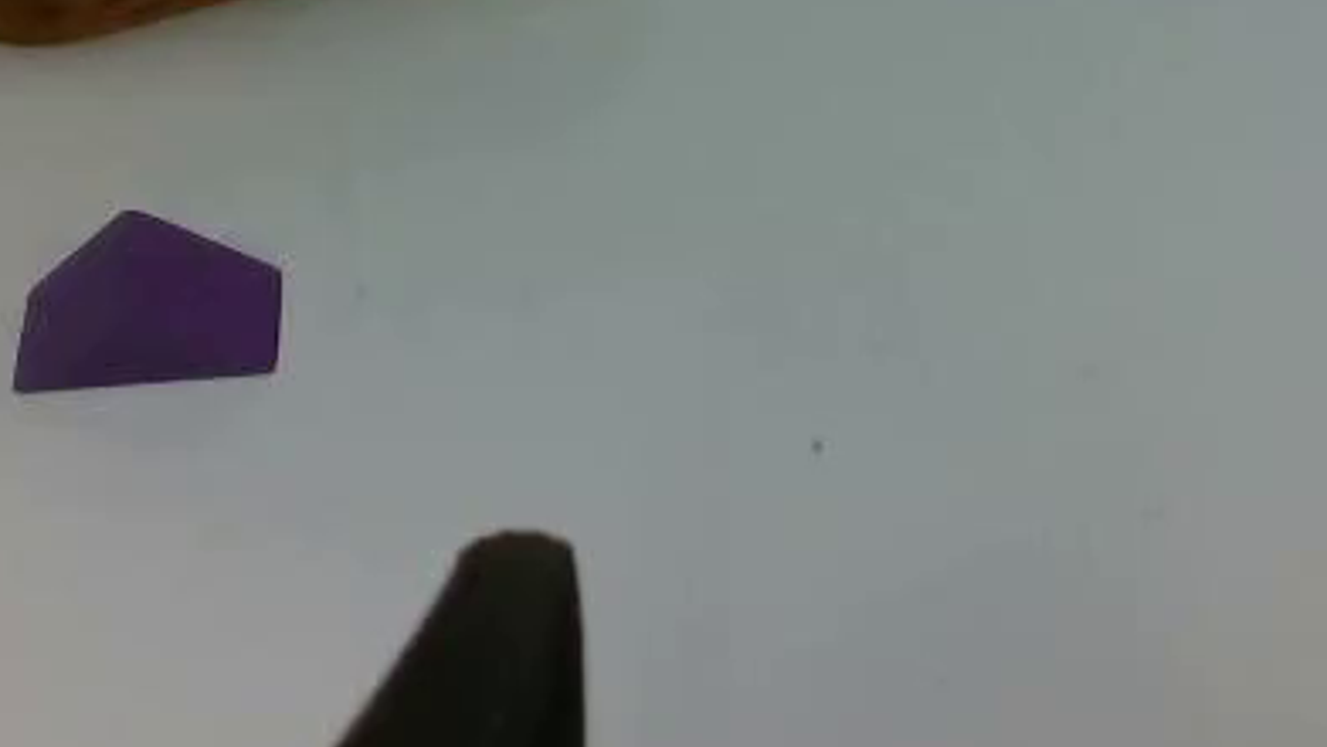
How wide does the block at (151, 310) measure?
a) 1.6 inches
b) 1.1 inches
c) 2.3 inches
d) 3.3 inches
c) 2.3 inches
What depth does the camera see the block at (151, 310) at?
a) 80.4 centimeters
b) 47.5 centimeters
b) 47.5 centimeters
